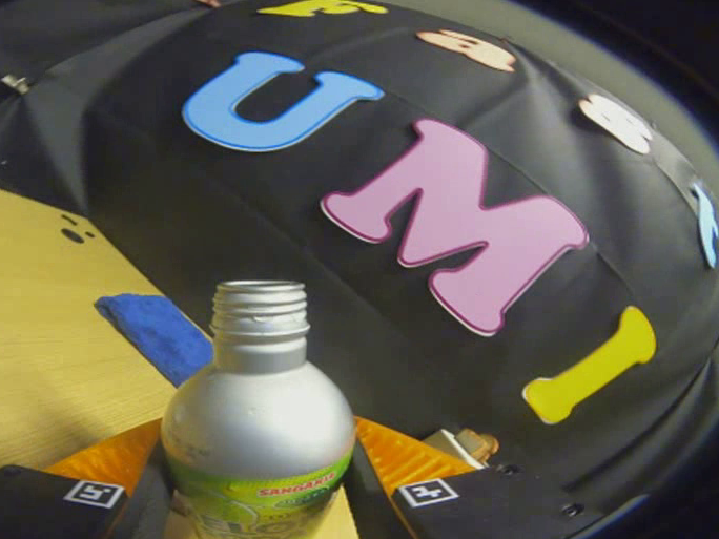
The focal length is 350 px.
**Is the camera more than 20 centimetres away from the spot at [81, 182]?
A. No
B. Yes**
B

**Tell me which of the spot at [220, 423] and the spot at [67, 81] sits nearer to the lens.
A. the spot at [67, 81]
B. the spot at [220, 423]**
B

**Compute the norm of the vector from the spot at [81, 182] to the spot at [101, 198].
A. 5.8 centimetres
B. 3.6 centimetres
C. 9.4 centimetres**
A

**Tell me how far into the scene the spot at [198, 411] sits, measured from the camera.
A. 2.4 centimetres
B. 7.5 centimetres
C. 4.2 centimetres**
B

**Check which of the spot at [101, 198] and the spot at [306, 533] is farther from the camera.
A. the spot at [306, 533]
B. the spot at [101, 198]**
B

